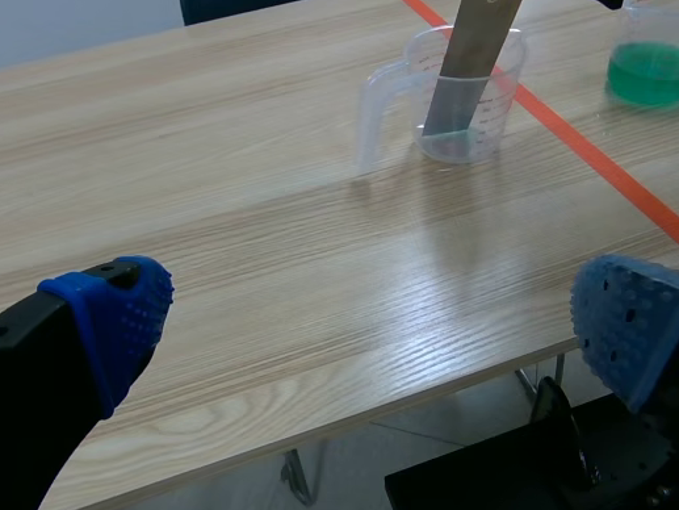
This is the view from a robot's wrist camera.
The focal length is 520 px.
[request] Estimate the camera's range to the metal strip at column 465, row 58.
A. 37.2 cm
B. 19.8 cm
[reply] A.
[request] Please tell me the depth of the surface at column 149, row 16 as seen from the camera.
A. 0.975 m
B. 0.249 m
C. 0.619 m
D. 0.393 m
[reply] A.
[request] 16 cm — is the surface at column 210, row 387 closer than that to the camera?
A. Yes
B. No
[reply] B.
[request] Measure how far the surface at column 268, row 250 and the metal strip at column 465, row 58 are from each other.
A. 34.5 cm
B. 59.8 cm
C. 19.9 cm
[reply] C.
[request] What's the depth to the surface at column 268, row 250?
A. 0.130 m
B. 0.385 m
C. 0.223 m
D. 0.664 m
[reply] B.
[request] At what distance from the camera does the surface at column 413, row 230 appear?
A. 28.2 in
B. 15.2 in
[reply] B.
